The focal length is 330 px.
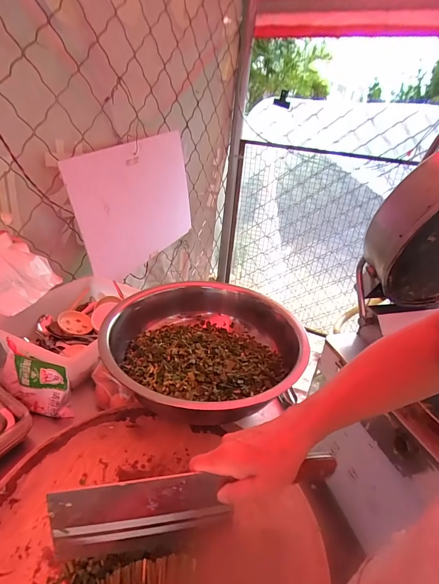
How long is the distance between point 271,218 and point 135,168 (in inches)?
34.10

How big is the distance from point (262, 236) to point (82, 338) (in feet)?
4.088

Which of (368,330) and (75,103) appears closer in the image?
(75,103)

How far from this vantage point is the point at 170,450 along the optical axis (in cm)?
56.0

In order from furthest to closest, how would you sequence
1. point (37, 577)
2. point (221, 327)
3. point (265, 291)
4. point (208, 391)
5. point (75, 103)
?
point (265, 291), point (75, 103), point (221, 327), point (208, 391), point (37, 577)

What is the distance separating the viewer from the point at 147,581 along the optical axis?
14.19 inches

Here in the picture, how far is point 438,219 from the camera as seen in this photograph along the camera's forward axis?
2.715ft

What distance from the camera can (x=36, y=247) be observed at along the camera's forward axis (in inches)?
37.63

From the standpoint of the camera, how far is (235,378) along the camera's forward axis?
24.43 inches

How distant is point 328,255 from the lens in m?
1.709

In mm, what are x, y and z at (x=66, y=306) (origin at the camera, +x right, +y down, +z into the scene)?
(-495, 48, 1056)

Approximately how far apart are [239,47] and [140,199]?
96.6cm

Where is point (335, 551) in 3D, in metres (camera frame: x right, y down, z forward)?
(0.368, 0.825, 1.035)

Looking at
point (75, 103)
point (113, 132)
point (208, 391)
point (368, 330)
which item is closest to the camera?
point (208, 391)

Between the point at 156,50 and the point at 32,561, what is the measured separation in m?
1.415

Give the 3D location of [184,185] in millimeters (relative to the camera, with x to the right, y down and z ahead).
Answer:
(-152, -468, 1429)

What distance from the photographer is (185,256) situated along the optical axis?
1.660 meters

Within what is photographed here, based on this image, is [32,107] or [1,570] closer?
[1,570]

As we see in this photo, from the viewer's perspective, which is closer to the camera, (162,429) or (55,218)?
(162,429)

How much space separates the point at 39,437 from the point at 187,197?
108.9cm

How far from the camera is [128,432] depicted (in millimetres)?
583

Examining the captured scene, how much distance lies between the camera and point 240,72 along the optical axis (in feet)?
5.518

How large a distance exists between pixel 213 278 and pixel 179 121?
95.7 centimetres
